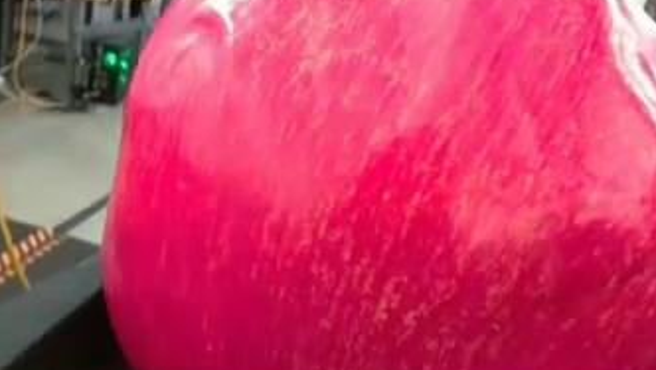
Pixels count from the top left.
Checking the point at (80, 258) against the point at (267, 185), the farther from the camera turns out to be the point at (80, 258).
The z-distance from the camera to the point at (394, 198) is 2.5 inches.
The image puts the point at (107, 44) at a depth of 191.1 inches.
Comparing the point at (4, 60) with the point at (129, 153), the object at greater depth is the point at (4, 60).
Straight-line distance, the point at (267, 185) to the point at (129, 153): 0.8 inches.
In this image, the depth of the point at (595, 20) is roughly 2.7 inches.
